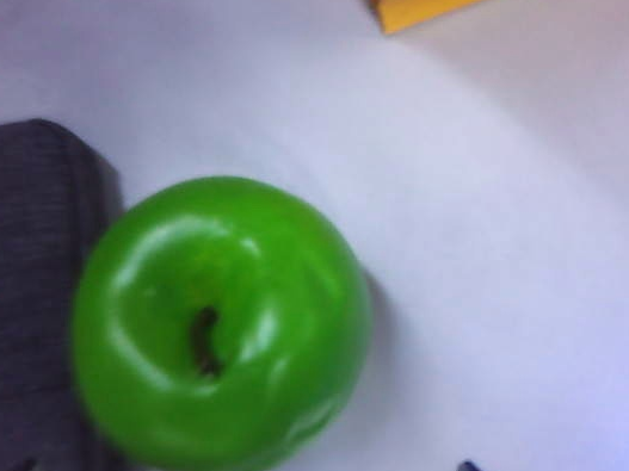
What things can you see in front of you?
Green apple, dark fabric-like item, yellow-orange object's corner

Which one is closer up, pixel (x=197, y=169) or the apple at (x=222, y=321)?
The apple at (x=222, y=321)

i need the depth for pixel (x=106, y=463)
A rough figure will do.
About 17 cm

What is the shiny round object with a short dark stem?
It is a green apple, possibly an artificial one.

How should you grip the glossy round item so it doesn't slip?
Close your fingers evenly around its widest part with a gentle but firm grip, since its surface looks smooth.

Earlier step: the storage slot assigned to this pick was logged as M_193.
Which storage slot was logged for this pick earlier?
Slot M_193

